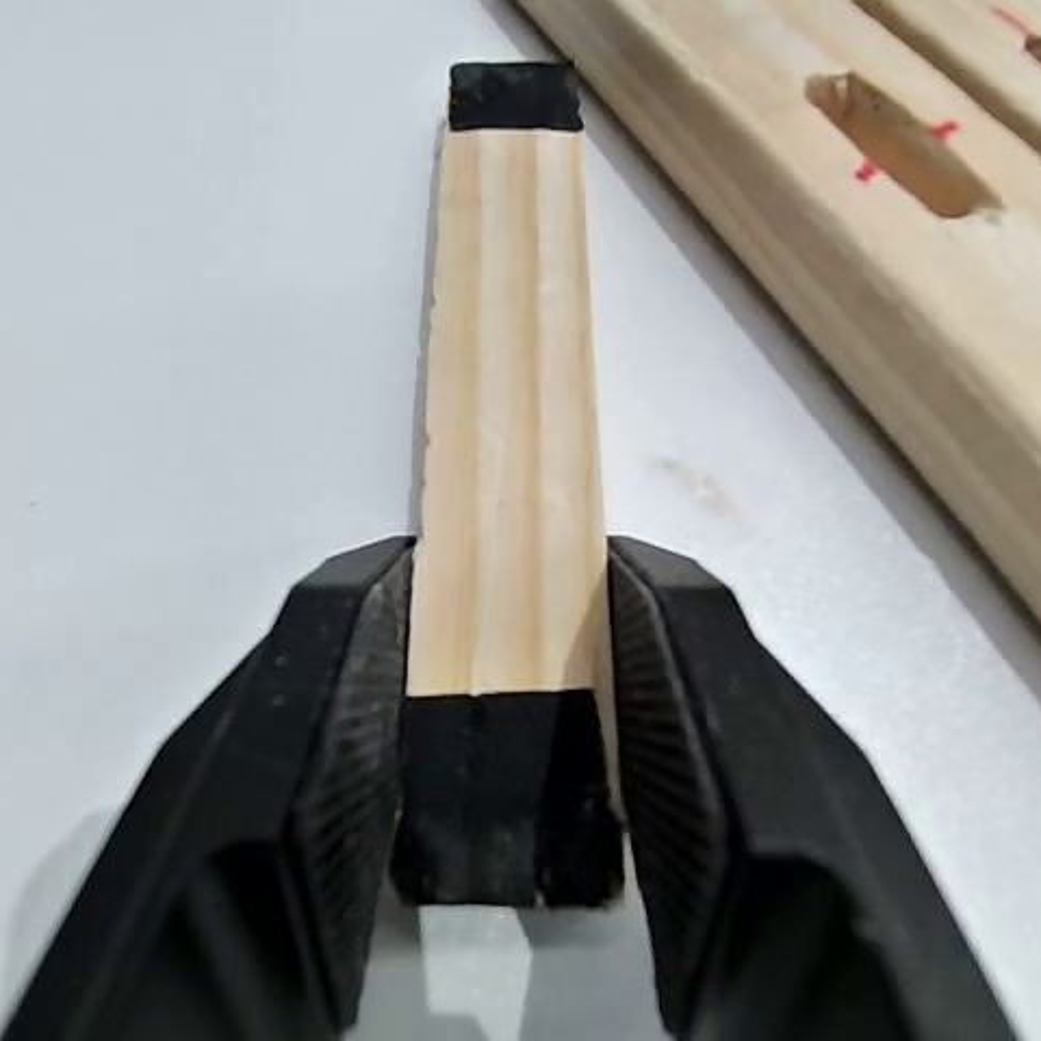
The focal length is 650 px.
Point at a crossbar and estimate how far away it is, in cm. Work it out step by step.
Location: (506, 369)
Endpoints: (417, 485), (599, 485)
Apparent span = 599 - 417 = 182 px
Real span: about 2.8 cm
Depth = focal length * real span / apparent span = 650 * 2.8 / 182 = 10.0 cm
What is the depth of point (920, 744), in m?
0.099
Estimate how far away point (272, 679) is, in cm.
6.5
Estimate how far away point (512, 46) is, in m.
0.167
